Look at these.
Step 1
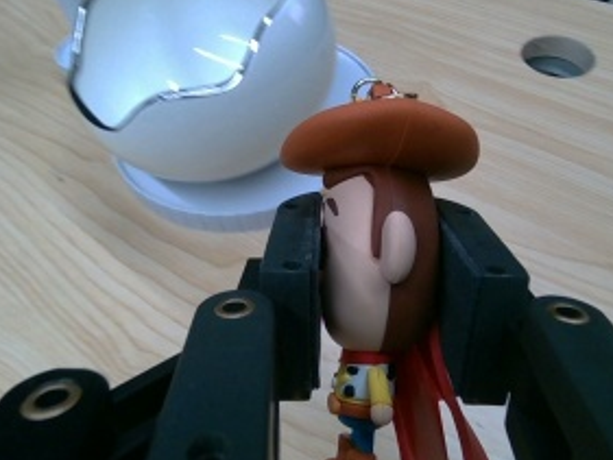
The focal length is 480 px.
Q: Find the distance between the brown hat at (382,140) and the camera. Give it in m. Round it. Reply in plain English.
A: Somewhere near 0.08m.
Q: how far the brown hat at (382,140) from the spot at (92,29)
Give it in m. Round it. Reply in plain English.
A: About 0.23m apart.
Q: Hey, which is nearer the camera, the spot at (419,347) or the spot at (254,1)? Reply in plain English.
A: the spot at (419,347)
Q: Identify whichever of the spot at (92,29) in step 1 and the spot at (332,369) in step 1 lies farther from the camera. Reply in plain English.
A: The spot at (92,29) in step 1 is further.
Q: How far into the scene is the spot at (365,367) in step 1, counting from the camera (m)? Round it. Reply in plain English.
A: 0.08m or so.
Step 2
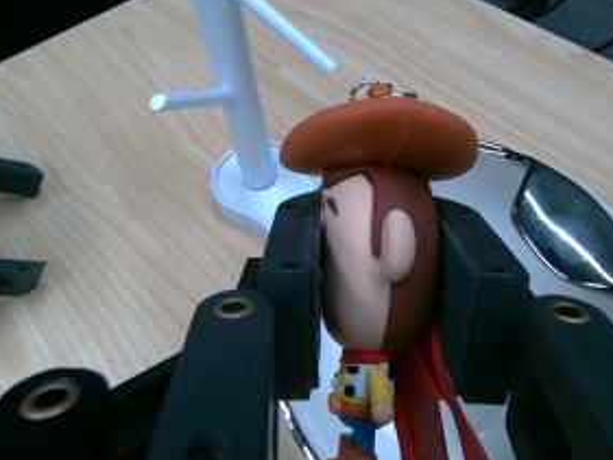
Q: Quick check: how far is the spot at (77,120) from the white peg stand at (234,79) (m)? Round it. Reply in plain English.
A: The distance is about 0.19m.
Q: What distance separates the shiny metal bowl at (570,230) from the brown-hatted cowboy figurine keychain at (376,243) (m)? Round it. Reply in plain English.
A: That's roughly 0.08m.
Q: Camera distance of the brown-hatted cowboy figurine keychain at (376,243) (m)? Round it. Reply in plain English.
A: 0.08m, roughly.
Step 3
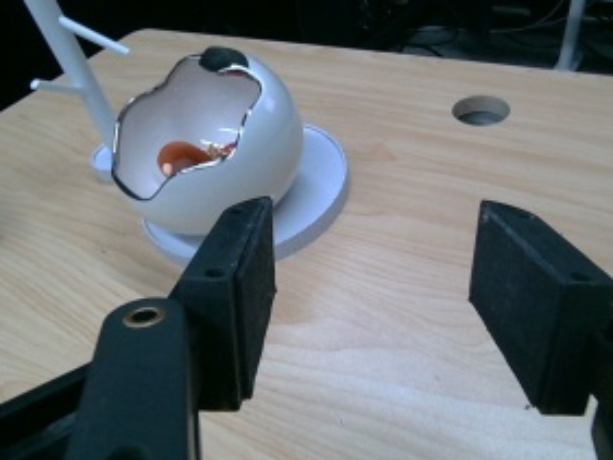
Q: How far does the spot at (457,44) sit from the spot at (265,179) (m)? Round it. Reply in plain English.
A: Looks like 1.73m.
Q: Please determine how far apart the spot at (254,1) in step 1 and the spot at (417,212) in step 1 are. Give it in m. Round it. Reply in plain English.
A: Approximately 0.22m.
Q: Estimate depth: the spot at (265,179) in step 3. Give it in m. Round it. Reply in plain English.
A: 0.30m.
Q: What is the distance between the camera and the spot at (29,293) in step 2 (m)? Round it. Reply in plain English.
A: I'd say 0.28m.
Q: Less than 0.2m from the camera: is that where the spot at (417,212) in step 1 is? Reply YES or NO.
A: YES.
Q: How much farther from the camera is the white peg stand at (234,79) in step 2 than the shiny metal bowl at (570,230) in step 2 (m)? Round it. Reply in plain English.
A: About 0.09m further away.
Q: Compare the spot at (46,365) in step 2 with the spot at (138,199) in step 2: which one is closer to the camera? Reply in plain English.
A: The spot at (46,365) in step 2 sits closer.
